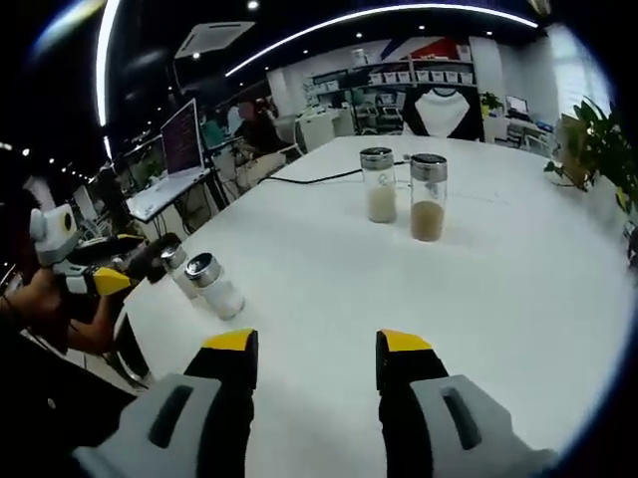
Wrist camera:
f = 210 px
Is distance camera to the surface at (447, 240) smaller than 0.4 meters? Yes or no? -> yes
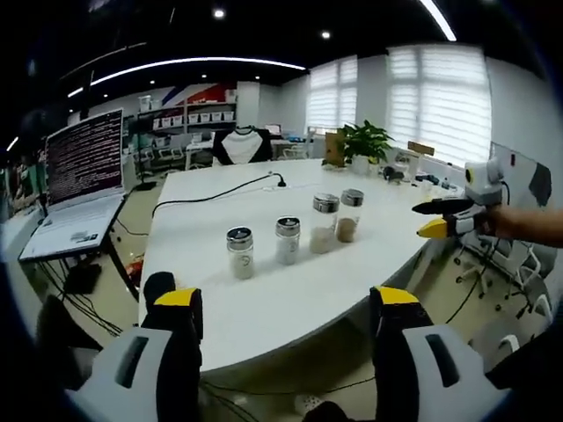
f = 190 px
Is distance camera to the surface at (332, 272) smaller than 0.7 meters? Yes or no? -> yes
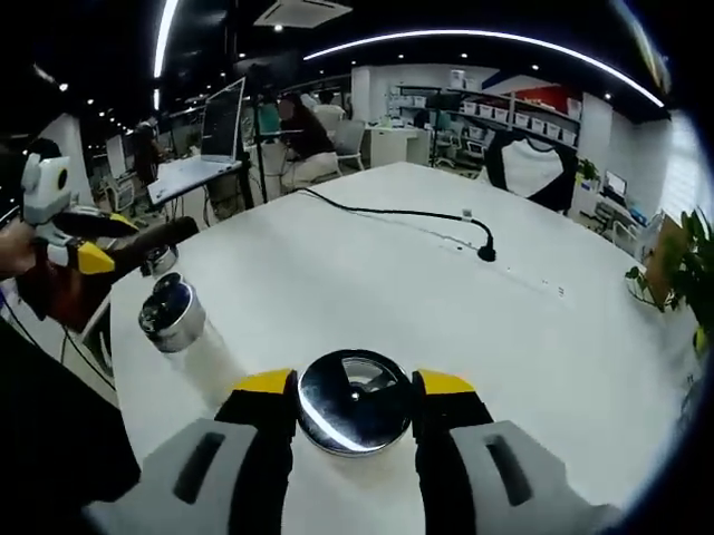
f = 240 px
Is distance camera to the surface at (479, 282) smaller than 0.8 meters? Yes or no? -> yes
